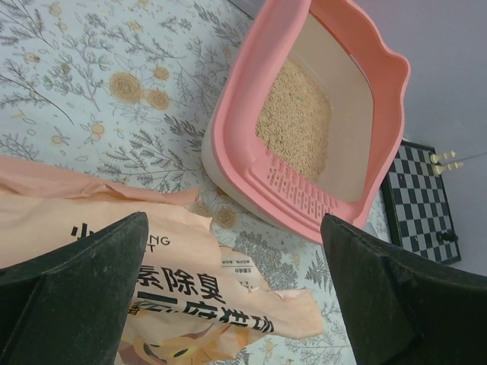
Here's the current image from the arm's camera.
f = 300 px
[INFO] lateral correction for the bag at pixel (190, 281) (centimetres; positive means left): +3.1
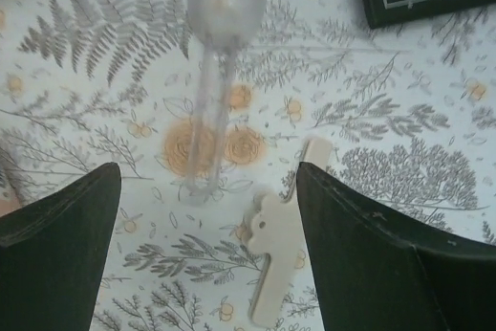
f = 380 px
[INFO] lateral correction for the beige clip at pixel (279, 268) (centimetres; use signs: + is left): -5.2
